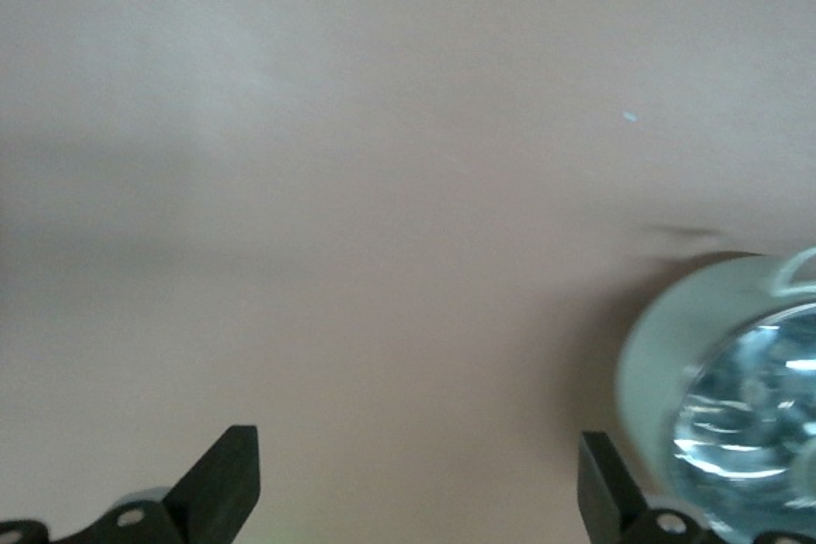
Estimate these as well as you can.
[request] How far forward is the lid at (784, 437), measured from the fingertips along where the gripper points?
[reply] The lid at (784, 437) is 27.5 cm ahead.
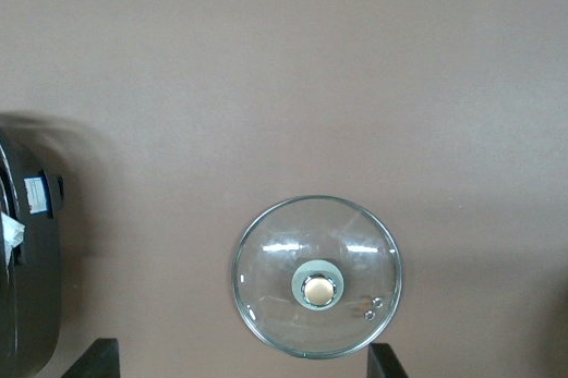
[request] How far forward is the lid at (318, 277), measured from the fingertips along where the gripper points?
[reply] The lid at (318, 277) is 38.7 cm ahead.
